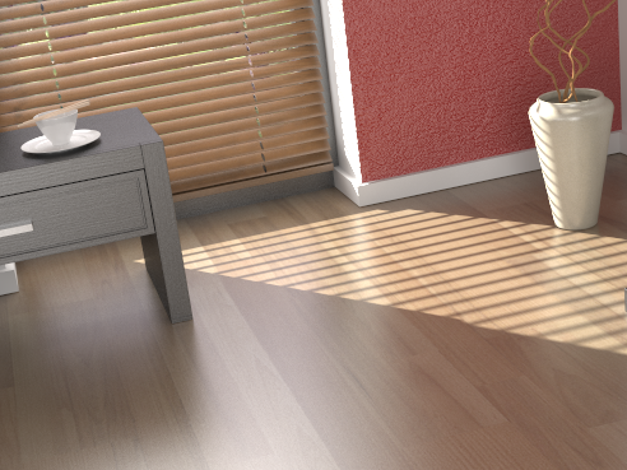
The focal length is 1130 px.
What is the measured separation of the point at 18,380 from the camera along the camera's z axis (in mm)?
2362

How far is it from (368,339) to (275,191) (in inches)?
41.8

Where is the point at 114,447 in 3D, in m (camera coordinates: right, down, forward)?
(-0.36, 0.39, 2.04)

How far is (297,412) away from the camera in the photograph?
2.10m

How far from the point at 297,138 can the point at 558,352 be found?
4.23 feet

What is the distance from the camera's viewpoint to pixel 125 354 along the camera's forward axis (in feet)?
7.95

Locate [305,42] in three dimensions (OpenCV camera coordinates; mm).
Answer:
(-24, -542, 3188)

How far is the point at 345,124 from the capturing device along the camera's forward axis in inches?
126

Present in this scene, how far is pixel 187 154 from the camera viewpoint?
3210 mm

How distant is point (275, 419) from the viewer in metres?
2.08

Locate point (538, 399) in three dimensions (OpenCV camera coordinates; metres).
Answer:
(0.40, 0.29, 2.05)

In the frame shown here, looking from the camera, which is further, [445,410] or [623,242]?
[623,242]

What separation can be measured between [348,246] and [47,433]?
1034mm

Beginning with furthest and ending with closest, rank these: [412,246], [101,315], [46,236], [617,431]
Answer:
[412,246] → [101,315] → [46,236] → [617,431]

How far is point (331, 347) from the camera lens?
7.69 ft

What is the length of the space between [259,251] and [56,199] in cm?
69

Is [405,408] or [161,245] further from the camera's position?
[161,245]

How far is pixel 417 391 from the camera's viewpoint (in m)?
2.12

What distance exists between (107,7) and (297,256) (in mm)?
859

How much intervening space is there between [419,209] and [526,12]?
24.7 inches

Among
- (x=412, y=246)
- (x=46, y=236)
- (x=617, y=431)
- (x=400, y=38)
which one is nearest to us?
(x=617, y=431)

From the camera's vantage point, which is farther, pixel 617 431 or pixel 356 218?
pixel 356 218

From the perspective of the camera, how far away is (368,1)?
3031 mm
